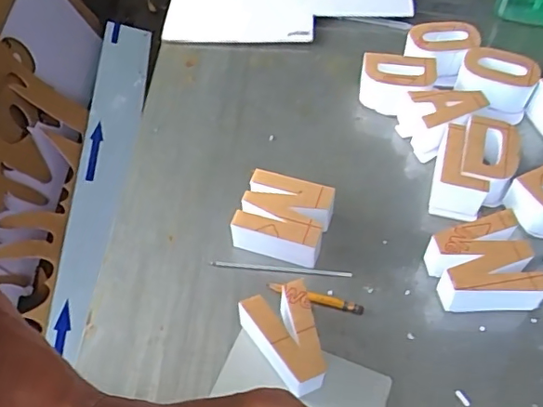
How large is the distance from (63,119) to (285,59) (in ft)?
3.366

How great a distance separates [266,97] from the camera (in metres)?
0.641

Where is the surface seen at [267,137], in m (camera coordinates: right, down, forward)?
(-0.005, -0.075, 0.611)

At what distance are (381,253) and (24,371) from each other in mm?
363

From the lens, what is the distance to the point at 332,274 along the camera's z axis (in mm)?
514

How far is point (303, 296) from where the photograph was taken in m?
0.455

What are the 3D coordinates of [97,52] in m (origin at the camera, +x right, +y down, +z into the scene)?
(-0.564, -0.488, 1.725)

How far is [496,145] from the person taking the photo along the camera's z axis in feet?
1.822

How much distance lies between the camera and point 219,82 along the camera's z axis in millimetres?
657

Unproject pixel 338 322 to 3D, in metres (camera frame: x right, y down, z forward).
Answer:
(0.061, 0.109, 0.487)

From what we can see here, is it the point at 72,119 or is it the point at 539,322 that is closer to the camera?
the point at 539,322

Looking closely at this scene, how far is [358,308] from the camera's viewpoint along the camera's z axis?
0.491 meters

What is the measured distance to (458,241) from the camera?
0.484m

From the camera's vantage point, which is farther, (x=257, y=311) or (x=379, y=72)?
(x=379, y=72)

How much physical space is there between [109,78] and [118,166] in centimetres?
28.9

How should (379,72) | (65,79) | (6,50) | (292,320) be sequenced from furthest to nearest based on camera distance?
(65,79), (6,50), (379,72), (292,320)

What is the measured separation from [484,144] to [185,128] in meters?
0.332

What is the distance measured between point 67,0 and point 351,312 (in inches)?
60.74

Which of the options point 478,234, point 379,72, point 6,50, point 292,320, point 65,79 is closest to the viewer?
point 292,320

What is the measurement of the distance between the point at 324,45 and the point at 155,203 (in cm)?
32.6

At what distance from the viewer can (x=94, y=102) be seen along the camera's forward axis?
1.759 m

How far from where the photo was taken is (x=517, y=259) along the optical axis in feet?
1.534

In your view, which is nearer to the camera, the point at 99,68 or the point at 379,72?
the point at 379,72
